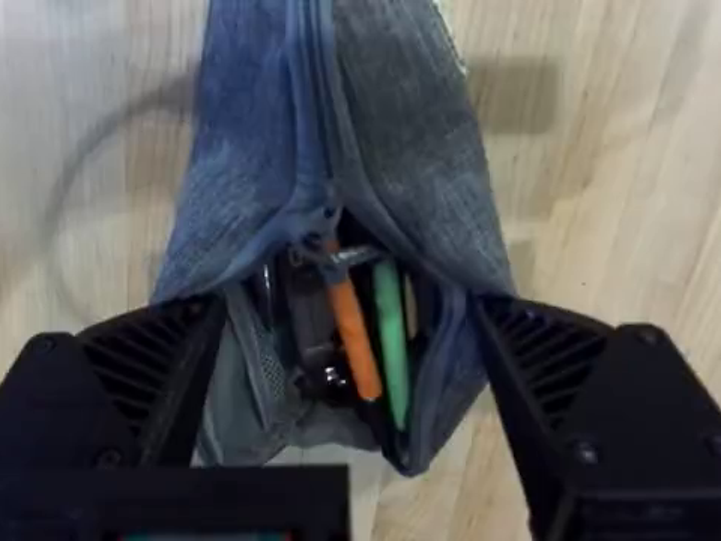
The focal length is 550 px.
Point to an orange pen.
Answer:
[349,338]

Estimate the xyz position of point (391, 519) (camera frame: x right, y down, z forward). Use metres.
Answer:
(0.017, 0.143, 0.319)

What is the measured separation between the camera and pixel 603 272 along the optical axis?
275 millimetres

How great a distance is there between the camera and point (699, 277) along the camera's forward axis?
28.1cm

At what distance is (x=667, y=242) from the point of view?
0.894 feet

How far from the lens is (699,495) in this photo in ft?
0.33

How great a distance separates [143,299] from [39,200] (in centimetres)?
6.2

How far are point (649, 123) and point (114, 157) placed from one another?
237mm

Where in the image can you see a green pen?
(389, 358)

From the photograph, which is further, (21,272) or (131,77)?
(21,272)

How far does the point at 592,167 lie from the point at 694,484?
18.1 centimetres

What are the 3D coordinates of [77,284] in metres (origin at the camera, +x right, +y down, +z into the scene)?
(-0.132, 0.007, 0.251)

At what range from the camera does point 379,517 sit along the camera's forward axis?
0.32m

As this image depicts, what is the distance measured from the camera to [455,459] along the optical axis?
30.8cm

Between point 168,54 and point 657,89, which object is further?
point 657,89

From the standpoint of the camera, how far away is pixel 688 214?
0.880ft

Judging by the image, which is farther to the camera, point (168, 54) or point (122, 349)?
point (168, 54)

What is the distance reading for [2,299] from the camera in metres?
0.25

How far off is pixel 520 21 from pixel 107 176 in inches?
7.38
